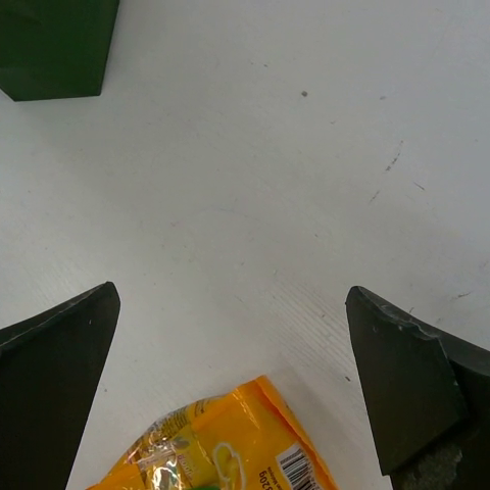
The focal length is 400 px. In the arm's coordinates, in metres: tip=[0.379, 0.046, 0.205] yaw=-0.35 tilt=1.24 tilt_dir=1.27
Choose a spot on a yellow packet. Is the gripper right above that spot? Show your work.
Yellow packet: pixel (242, 441)
Spot straight below the gripper: (276, 350)
Error right in the image ≈ -0.016 m
Error up in the image ≈ -0.061 m
Image right, in the arm's axes = (cos(yaw), sin(yaw)) = (cos(-0.35), sin(-0.35)) = (0.939, -0.343)
Image up, in the arm's axes = (-sin(yaw), cos(yaw)) = (0.343, 0.939)
Move = error right * image right + error up * image up = -0.016 * (0.939, -0.343) + (-0.061) * (0.343, 0.939) = (-0.036, -0.052) m
New position = tip + move = (0.379, 0.046) + (-0.036, -0.052) = (0.343, -0.006) m
Distance to move = sqrt((-0.036)^2 + (-0.052)^2) = 0.063 m
Lined up (within 0.02 m)? 0.063 >= 0.02, so no
